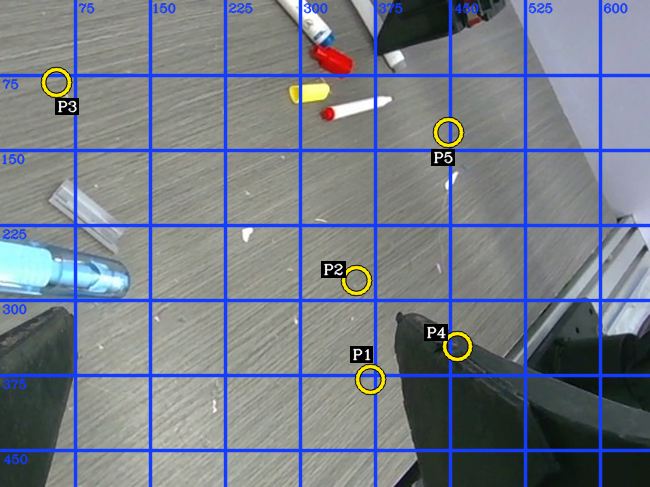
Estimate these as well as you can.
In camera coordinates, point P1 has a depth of 38.0 centimeters.
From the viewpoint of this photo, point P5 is 52.4 centimeters away.
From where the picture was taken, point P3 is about 28.3 centimeters away.
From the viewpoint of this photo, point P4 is 11.4 centimeters away.
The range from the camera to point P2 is 39.5 centimeters.
